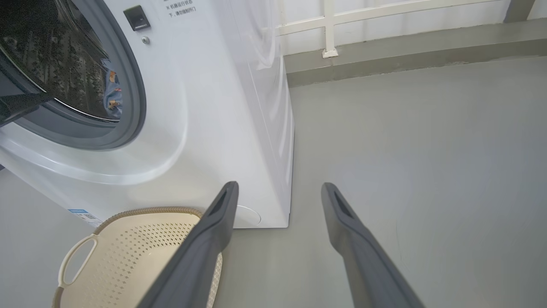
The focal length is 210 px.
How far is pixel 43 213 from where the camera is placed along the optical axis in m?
0.73

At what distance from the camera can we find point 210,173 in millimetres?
356

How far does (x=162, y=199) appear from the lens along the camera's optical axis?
43.0cm

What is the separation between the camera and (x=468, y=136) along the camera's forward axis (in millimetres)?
567

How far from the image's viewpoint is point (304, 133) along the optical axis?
2.430ft

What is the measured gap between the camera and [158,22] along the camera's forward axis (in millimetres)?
214

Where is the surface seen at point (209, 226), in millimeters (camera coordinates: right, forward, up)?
(-22, 73, -26)

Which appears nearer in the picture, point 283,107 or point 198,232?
point 198,232

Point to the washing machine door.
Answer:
(13,102)

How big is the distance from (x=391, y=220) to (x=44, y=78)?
2.580 feet

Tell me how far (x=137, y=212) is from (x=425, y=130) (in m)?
0.80

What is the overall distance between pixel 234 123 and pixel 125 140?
21.0 centimetres

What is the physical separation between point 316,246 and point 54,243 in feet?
2.62

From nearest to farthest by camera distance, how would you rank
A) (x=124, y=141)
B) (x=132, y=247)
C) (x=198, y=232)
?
(x=198, y=232)
(x=124, y=141)
(x=132, y=247)

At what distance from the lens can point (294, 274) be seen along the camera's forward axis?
409mm

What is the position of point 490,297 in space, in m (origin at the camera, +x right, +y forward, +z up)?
(0.350, 0.311, -0.234)

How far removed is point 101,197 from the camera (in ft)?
1.48

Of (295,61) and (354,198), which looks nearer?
(354,198)
